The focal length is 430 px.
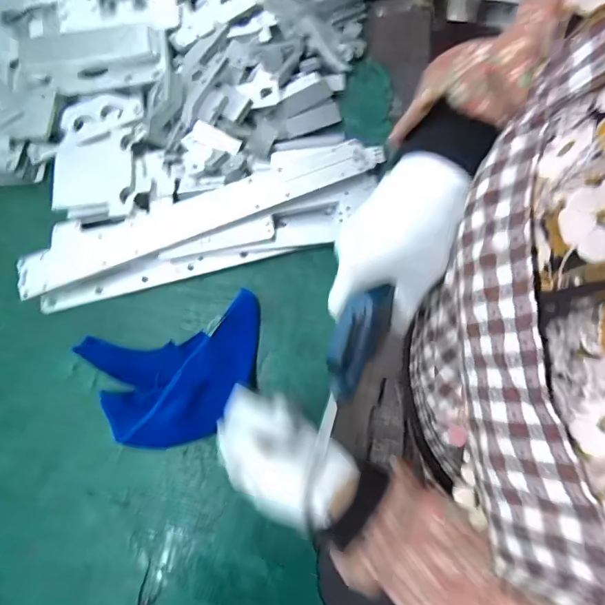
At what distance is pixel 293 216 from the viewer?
1.829ft

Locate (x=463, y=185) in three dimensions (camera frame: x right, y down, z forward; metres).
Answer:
(0.092, -0.067, 0.248)

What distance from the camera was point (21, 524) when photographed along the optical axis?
0.47m

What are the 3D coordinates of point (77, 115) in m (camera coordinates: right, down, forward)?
(-0.301, -0.250, 0.578)

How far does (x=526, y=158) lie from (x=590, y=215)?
0.137 feet

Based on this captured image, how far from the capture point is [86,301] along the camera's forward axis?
0.54 meters

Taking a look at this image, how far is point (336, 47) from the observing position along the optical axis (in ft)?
2.04

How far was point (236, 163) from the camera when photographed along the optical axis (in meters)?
0.55

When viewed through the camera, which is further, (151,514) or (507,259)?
(151,514)

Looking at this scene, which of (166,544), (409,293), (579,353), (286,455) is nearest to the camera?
(579,353)

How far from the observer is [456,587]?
28.1cm

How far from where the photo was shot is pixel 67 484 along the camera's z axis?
484mm

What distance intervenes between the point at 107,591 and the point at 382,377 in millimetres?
375

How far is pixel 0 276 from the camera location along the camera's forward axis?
1.884 feet

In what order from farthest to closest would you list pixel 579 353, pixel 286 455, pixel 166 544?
pixel 166 544 → pixel 286 455 → pixel 579 353

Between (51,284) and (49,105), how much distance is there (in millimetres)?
248

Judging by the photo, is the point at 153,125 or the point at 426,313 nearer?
the point at 426,313

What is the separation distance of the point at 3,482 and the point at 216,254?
35.0 centimetres

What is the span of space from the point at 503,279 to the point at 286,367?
1.156 feet

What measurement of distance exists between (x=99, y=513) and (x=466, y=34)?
133.8cm

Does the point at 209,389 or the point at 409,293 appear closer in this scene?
the point at 409,293

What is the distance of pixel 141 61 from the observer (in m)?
0.58

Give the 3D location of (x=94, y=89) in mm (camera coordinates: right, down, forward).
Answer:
(-280, -286, 583)
